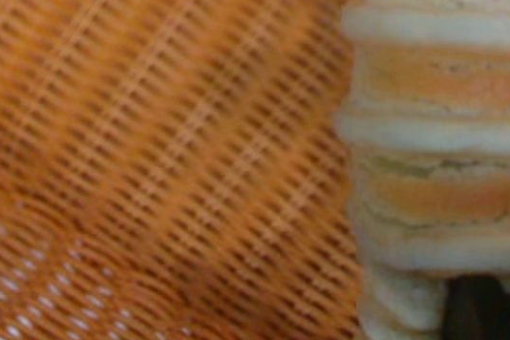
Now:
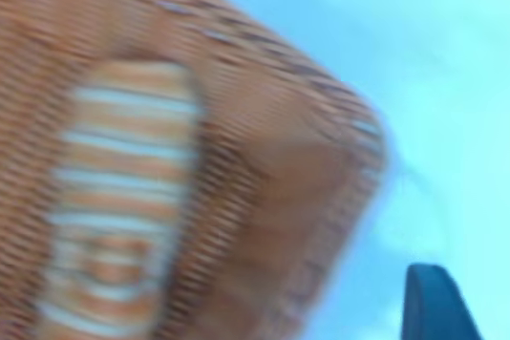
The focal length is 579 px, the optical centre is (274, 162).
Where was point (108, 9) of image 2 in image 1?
out of view
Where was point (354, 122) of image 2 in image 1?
out of view
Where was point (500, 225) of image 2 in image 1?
out of view
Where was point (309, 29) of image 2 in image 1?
out of view
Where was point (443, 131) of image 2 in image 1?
out of view
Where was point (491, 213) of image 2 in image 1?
out of view
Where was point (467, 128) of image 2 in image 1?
out of view
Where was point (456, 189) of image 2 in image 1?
out of view
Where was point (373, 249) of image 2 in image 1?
out of view
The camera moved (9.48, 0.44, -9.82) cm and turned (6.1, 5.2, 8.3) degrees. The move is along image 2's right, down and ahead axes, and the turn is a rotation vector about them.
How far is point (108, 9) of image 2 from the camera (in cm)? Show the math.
In image 1: out of view, so can't triangulate
Depth ≈ 26.5 cm
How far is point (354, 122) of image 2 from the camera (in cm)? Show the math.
In image 1: out of view, so can't triangulate
Depth ≈ 24.7 cm
